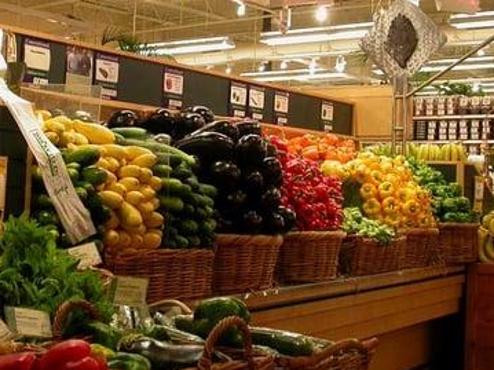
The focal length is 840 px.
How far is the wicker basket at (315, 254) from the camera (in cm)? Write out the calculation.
Edges: (278, 257), (339, 257)
Real size ≈ 27.6 cm
Size in pixels = 339 − 278 = 61 px
Distance = focal length × real size / size in pixels = 840 × 27.6 / 61 = 380.1 cm
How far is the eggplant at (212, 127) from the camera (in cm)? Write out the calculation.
Edges: (194, 131), (238, 136)
Real size ≈ 18.9 cm
Size in pixels = √((238 − 194)² + (136 − 131)²) = 44 px
Distance = focal length × real size / size in pixels = 840 × 18.9 / 44 = 360.8 cm
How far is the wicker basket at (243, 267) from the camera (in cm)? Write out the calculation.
Edges: (213, 263), (277, 263)
Real size ≈ 25.6 cm
Size in pixels = 277 − 213 = 64 px
Distance = focal length × real size / size in pixels = 840 × 25.6 / 64 = 336.0 cm
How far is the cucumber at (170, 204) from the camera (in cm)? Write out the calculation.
Edges: (159, 202), (184, 205)
Real size ≈ 9.3 cm
Size in pixels = √((184 − 159)² + (205 − 202)²) = 25 px
Distance = focal length × real size / size in pixels = 840 × 9.3 / 25 = 312.5 cm
